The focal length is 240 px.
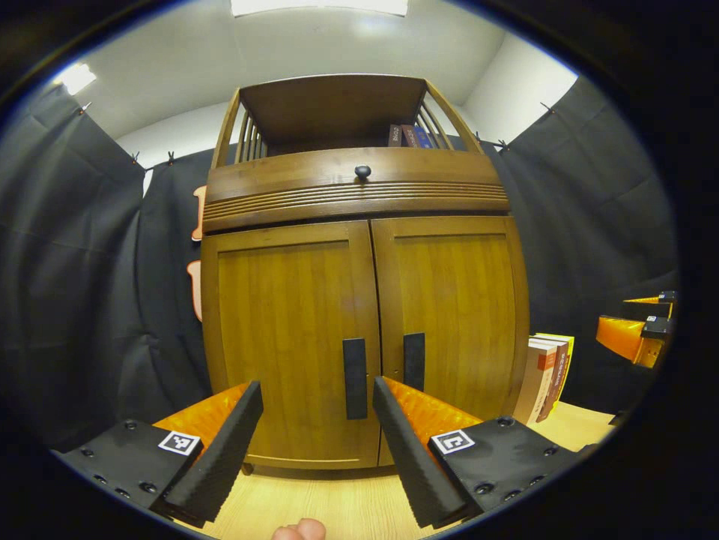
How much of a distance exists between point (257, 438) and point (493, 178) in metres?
0.704

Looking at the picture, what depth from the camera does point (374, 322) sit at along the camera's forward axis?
338 millimetres

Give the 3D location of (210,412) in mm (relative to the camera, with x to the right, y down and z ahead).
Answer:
(-70, 81, 81)

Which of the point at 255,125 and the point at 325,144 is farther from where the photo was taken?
the point at 325,144

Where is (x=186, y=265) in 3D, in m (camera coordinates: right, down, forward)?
(-0.717, -0.024, 0.815)

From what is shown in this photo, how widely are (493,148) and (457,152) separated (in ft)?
2.969

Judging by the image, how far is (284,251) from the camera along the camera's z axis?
34.7cm

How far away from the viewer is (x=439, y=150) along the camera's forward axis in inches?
15.64

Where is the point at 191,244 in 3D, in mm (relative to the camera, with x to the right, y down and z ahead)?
(-696, -130, 819)

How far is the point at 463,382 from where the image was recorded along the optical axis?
0.330 meters

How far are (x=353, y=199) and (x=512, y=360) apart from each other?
1.378ft

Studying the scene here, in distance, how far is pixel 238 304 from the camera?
1.074ft

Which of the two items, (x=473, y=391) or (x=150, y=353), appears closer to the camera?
(x=473, y=391)

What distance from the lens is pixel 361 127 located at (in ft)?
2.417

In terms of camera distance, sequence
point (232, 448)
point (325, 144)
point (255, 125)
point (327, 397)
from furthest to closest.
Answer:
point (325, 144)
point (255, 125)
point (327, 397)
point (232, 448)

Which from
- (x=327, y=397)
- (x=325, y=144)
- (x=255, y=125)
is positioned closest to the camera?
(x=327, y=397)

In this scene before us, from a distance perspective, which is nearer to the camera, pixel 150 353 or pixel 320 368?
pixel 320 368

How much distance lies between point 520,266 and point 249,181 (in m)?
0.510

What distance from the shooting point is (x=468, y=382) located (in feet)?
1.082

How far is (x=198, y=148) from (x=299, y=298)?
1.237 meters

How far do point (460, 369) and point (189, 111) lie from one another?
9.044 ft

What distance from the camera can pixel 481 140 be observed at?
0.991 m

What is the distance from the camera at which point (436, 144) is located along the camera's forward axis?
0.607m
